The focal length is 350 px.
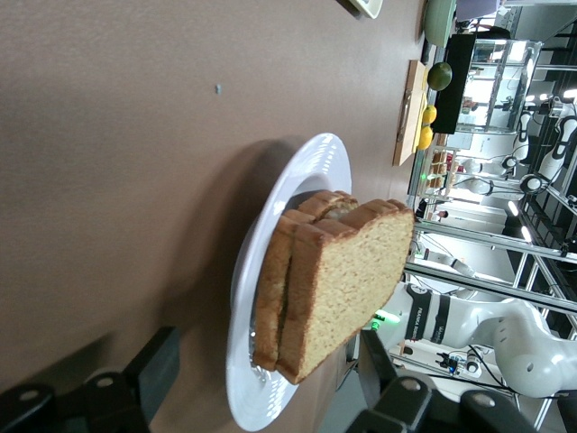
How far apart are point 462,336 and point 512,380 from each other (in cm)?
11.4

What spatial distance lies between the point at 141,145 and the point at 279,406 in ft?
0.729

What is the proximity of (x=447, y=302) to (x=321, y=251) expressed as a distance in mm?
670

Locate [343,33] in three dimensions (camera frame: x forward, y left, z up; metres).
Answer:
(0.332, -0.050, 0.179)

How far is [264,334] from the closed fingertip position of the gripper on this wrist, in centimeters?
7.1

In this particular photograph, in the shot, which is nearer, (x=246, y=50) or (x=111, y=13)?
(x=111, y=13)

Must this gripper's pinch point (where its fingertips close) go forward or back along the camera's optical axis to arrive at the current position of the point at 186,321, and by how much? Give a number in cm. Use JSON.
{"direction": "forward", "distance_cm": 2.7}

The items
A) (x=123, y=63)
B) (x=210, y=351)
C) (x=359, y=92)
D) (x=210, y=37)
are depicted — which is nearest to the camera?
(x=123, y=63)

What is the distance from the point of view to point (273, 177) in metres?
0.256

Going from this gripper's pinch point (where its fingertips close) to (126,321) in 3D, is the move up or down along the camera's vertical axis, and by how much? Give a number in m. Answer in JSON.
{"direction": "up", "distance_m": 0.018}

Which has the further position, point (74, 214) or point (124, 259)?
point (124, 259)

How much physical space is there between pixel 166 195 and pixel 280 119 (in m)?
0.119

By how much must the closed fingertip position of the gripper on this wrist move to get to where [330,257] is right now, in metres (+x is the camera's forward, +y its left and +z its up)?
(0.041, -0.033, 0.041)

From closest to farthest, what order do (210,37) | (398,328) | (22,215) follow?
(22,215) < (210,37) < (398,328)

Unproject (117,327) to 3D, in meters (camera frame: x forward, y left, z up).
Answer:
(0.147, 0.074, -0.045)

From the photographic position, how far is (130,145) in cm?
13.4

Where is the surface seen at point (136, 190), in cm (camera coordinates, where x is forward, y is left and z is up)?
(14.2, 6.3, 1.2)

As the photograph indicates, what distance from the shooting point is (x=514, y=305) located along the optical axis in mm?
776

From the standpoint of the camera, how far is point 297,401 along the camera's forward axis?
45.9 cm

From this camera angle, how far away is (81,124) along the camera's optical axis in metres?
0.115

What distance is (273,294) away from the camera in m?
0.222

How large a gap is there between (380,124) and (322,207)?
1.280 ft

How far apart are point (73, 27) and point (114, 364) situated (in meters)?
0.129

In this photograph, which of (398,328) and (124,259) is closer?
(124,259)

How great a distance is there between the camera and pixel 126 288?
14.8 centimetres

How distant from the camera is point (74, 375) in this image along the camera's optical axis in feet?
0.433

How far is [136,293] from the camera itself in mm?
153
